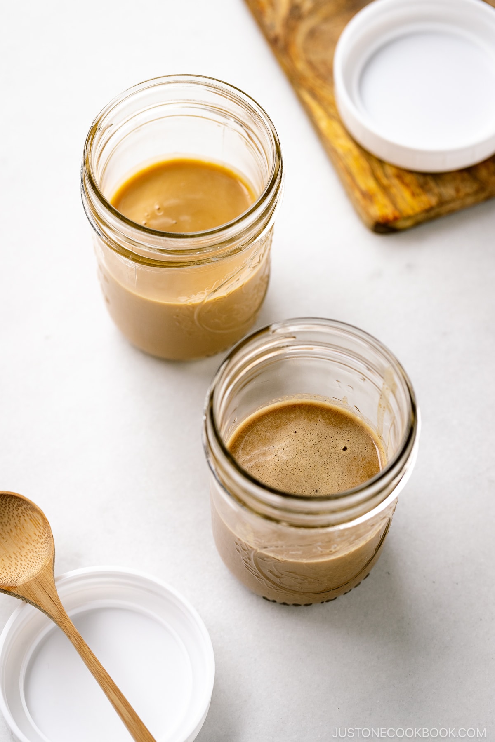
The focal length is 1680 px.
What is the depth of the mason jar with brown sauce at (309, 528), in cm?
60.8
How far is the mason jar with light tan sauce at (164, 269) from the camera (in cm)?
64.7
